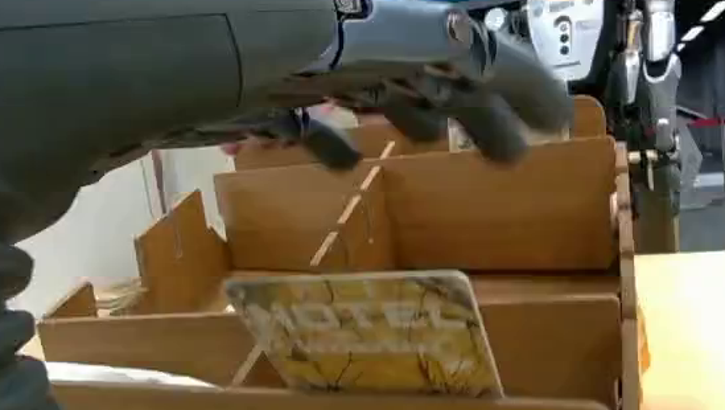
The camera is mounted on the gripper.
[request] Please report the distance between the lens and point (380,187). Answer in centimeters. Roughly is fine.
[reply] It's 25cm away.
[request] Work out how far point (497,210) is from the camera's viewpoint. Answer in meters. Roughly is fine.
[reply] Maybe 0.24m.
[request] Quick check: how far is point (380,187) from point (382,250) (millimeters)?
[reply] Around 27mm, point to point.
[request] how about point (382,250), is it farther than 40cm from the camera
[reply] no
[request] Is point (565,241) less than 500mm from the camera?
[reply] yes
